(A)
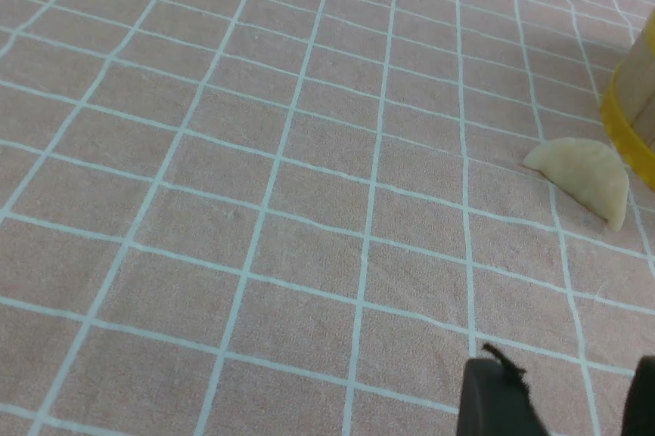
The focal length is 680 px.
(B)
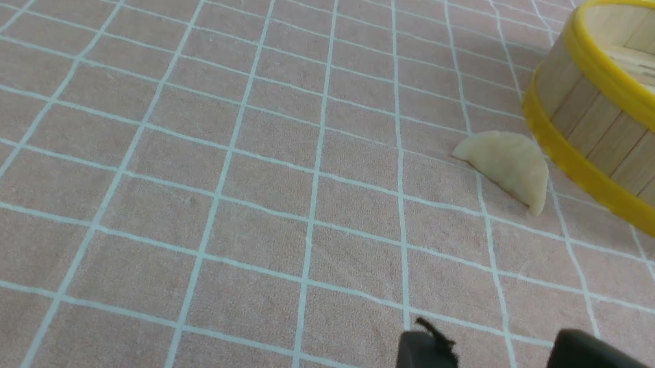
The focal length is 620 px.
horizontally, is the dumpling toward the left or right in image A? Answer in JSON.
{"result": "right"}
